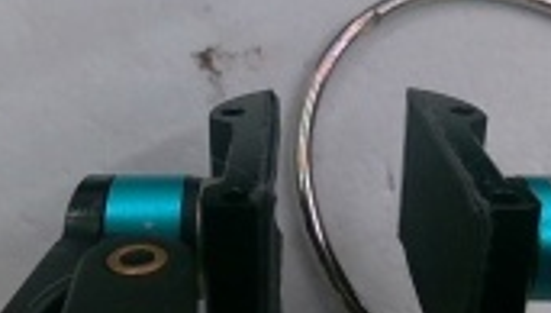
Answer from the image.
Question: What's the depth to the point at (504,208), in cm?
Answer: 7.2cm

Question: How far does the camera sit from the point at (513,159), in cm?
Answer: 13.1cm

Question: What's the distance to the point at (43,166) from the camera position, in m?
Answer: 0.111m

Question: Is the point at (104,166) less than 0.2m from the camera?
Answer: yes

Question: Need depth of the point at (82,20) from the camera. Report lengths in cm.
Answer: 12.4cm

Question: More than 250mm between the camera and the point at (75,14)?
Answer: no

